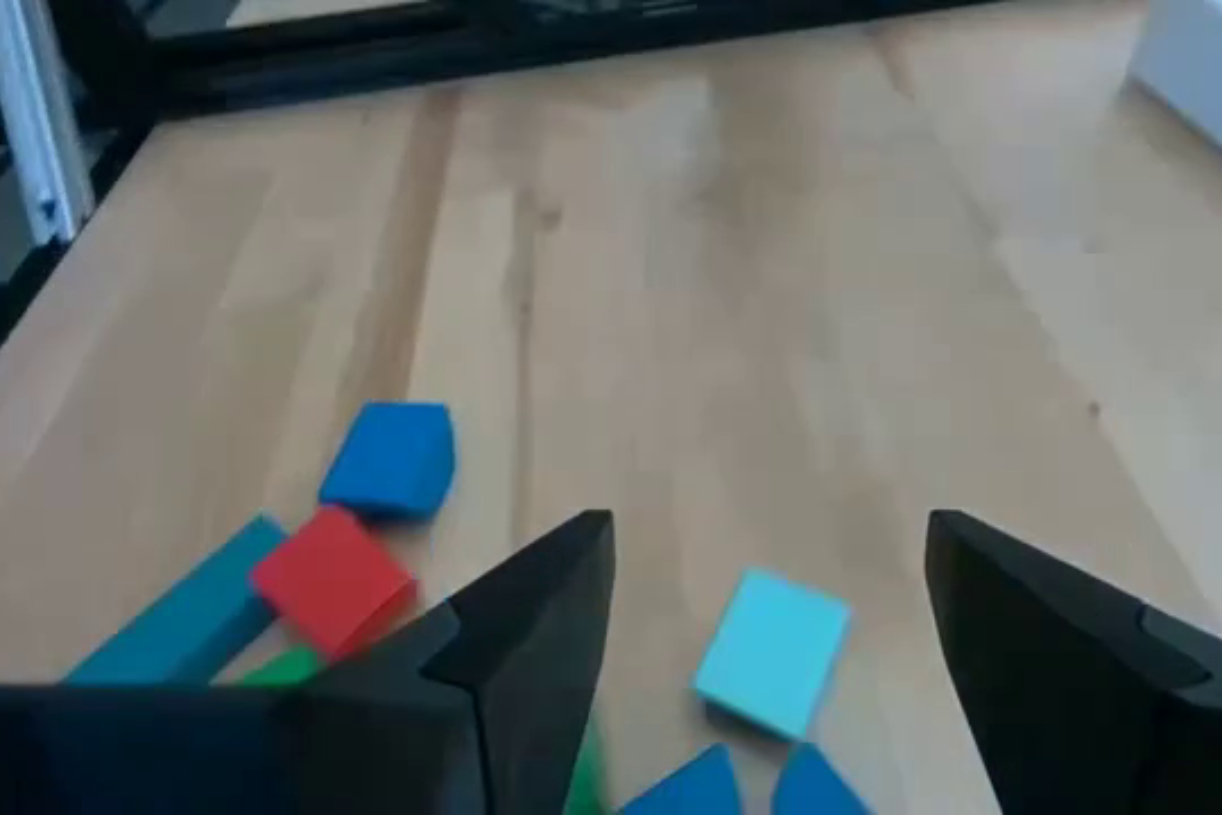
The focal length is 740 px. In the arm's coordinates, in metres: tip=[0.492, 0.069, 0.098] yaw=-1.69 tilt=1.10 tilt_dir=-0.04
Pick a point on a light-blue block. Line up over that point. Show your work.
Light-blue block: at (770, 653)
Spot straight below the gripper: (798, 729)
Error right in the picture ≈ -0.005 m
Error up in the picture ≈ 0.019 m
Picture right, in the arm's axes = (cos(yaw), sin(yaw)) = (cos(-1.69), sin(-1.69)) = (-0.119, -0.993)
Picture up, in the arm's axes = (-sin(yaw), cos(yaw)) = (0.993, -0.119)
Move = error right · picture right + error up · picture up = -0.005 · (-0.119, -0.993) + 0.019 · (0.993, -0.119) = (0.019, 0.003) m
New position = tip + move = (0.492, 0.069) + (0.019, 0.003) = (0.511, 0.072) m
Distance to move = √(0.019² + 0.003²) = 0.019 m
Lined up before moving (within 0.02 m)? 0.019 < 0.02, so yes
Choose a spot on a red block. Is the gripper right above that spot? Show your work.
Red block: at (333, 576)
Spot straight below the gripper: (798, 729)
Error right in the picture ≈ -0.125 m
Error up in the picture ≈ 0.042 m
Picture right, in the arm's axes = (cos(yaw), sin(yaw)) = (cos(-1.69), sin(-1.69)) = (-0.119, -0.993)
Picture up, in the arm's axes = (-sin(yaw), cos(yaw)) = (0.993, -0.119)
Move = error right · picture right + error up · picture up = -0.125 · (-0.119, -0.993) + 0.042 · (0.993, -0.119) = (0.057, 0.119) m
New position = tip + move = (0.492, 0.069) + (0.057, 0.119) = (0.549, 0.188) m
Distance to move = √(0.057² + 0.119²) = 0.132 m
Lined up (within 0.02 m)? 0.132 ≥ 0.02, so no
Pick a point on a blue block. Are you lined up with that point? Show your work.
Blue block: at (392, 453)
Spot straight below the gripper: (798, 729)
Error right in the picture ≈ -0.118 m
Error up in the picture ≈ 0.083 m
Picture right, in the arm's axes = (cos(yaw), sin(yaw)) = (cos(-1.69), sin(-1.69)) = (-0.119, -0.993)
Picture up, in the arm's axes = (-sin(yaw), cos(yaw)) = (0.993, -0.119)
Move = error right · picture right + error up · picture up = -0.118 · (-0.119, -0.993) + 0.083 · (0.993, -0.119) = (0.096, 0.107) m
New position = tip + move = (0.492, 0.069) + (0.096, 0.107) = (0.588, 0.176) m
Distance to move = √(0.096² + 0.107²) = 0.144 m
Lined up (within 0.02 m)? 0.144 ≥ 0.02, so no
